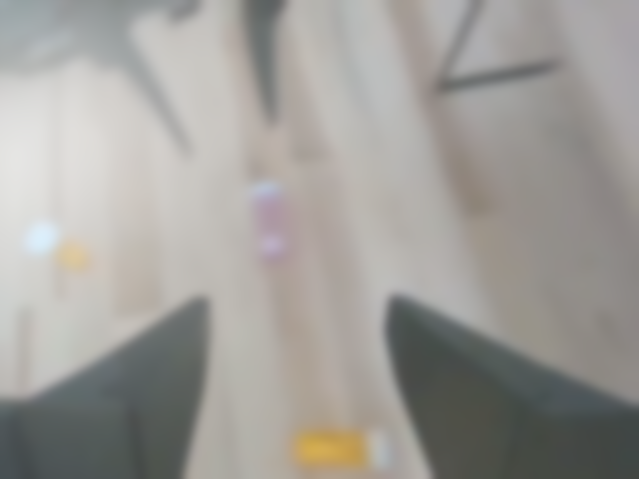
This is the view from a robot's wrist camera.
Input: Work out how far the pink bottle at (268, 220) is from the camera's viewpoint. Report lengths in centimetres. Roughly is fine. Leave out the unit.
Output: 39
